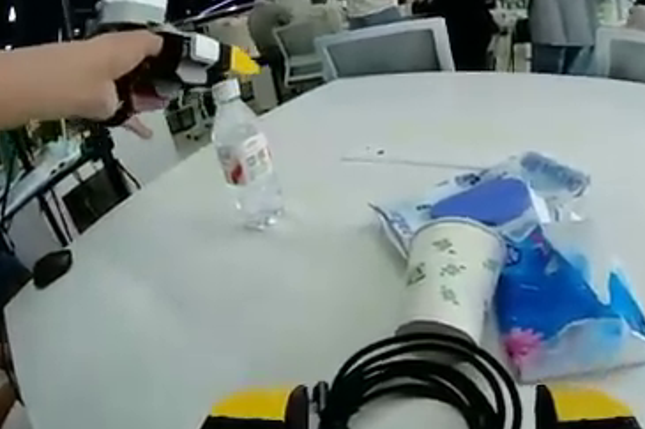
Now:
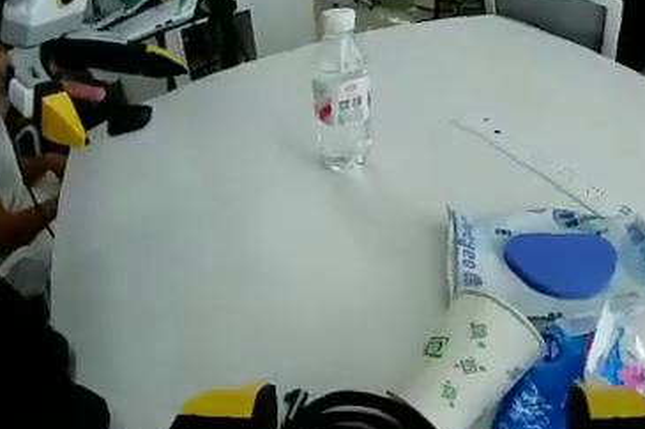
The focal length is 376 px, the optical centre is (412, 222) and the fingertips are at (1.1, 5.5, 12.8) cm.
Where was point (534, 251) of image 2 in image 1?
[456, 206]
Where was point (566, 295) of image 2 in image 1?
[500, 221]
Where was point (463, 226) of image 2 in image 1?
[390, 212]
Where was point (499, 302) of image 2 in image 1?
[448, 222]
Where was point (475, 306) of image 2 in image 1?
[431, 233]
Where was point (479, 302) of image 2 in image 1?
[432, 229]
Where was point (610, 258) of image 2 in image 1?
[520, 186]
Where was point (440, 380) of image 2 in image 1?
[435, 290]
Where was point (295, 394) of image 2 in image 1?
[318, 387]
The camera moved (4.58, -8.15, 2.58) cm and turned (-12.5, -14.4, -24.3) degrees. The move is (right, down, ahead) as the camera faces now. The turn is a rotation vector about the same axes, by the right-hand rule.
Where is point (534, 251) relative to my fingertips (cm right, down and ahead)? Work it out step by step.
Match in image 1: (456, 206)
Lens distortion: small
Without the rotation = (456, 206) rotated by (12.5, 14.4, 24.3) degrees = (578, 163)
Parallax in y = 163 - 251 = -88 px
Pixels from centre = 163 - 222 = -59 px
Depth = (focal length · move down - pixels from centre · move ahead) / parallax = (376 · (-8.15) - (-59) · 2.58) / (-88) = (-3064.4 - (-152.22)) / (-88) = -2912.18 / (-88) = 33.1 cm
Right of the camera ≈ 11.2 cm
Down from the camera ≈ 2.6 cm
From the fingertips = (right, down, depth) - fingertips = (11.2, 2.6, 33.1) - (1.1, 5.5, 12.8) = (10.1, -2.9, 20.3) cm
If I closed now, would that point be between the fingertips? no
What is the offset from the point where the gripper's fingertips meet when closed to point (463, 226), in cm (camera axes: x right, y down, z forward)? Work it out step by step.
Match in image 1: (390, 212)
Lens distortion: small
Without the rotation = (390, 212) rotated by (12.5, 14.4, 24.3) degrees = (508, 141)
Parallax in y = 141 - 226 = -85 px
Pixels from centre = 141 - 222 = -81 px
Depth = (focal length · move down - pixels from centre · move ahead) / parallax = (376 · (-8.15) - (-81) · 2.58) / (-85) = (-3064.4 - (-208.98)) / (-85) = -2855.42 / (-85) = 33.6 cm
Right of the camera = (x - centre x) · depth / focal length = (463 - 412) · 33.6 / 376 = 4.6 cm
Down from the camera = (y - centre y) · depth / focal length = (226 - 222) · 33.6 / 376 = 0.4 cm
From the fingertips = (right, down, depth) - fingertips = (4.6, 0.4, 33.6) - (1.1, 5.5, 12.8) = (3.5, -5.1, 20.8) cm
If I closed now, would that point be between the fingertips? no
